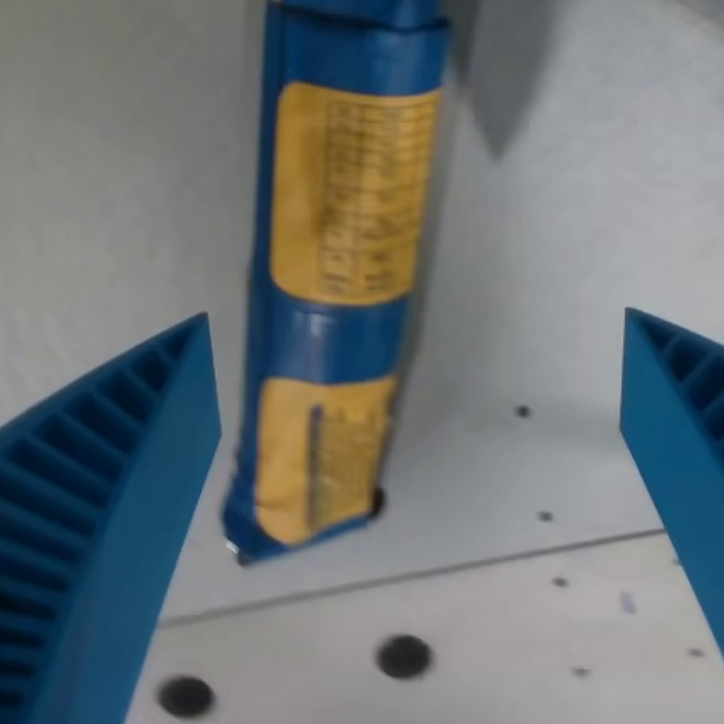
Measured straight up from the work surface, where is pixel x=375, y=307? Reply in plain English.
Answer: Relative to the work surface, the height of pixel x=375, y=307 is 29 millimetres.
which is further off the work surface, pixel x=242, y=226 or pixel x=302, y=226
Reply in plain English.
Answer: The one that's higher is pixel x=302, y=226.
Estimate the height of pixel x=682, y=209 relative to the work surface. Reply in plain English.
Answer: Measured up from the work surface, pixel x=682, y=209 is at 0 millimetres.
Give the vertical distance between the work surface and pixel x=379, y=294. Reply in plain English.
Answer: Pixel x=379, y=294 is 29 millimetres above the work surface.
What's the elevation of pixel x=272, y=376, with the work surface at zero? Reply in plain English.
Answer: Measured up from the work surface, pixel x=272, y=376 is at 28 millimetres.
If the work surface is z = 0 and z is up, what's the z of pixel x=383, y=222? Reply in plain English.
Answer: Relative to the work surface, the height of pixel x=383, y=222 is 30 millimetres.
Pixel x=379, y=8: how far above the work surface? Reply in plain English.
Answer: Pixel x=379, y=8 is 30 millimetres above the work surface.
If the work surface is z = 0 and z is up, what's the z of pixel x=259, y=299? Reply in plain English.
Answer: Measured up from the work surface, pixel x=259, y=299 is at 21 millimetres.
